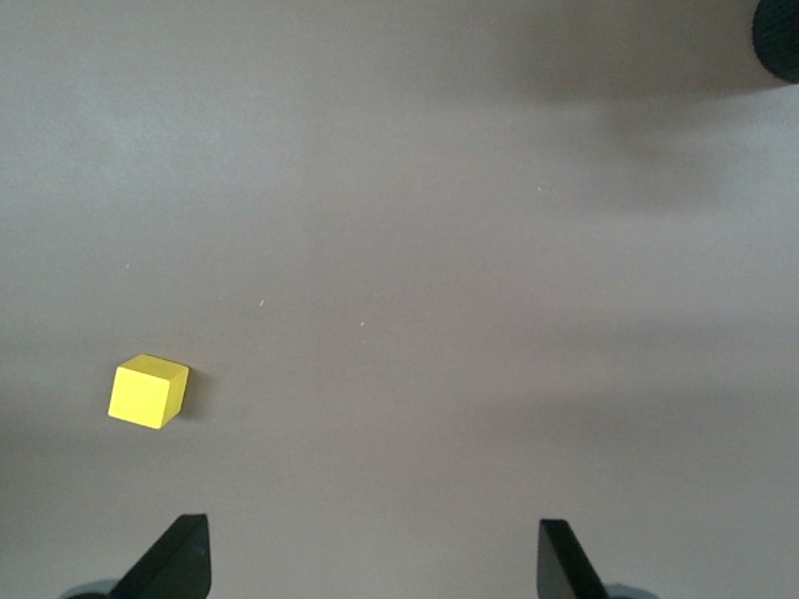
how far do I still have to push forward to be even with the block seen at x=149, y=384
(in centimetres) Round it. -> 34 cm
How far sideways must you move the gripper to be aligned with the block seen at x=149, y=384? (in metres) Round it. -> 0.23 m to the left
